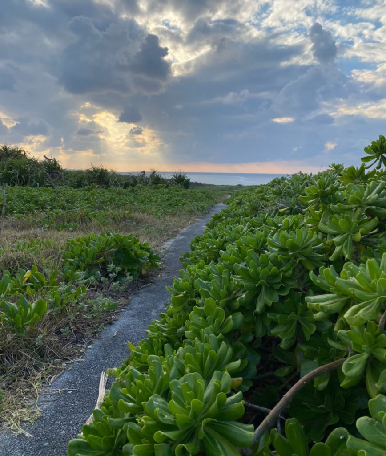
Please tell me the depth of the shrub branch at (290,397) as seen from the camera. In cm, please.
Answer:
115.0
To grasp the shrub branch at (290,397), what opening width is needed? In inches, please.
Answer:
0.8
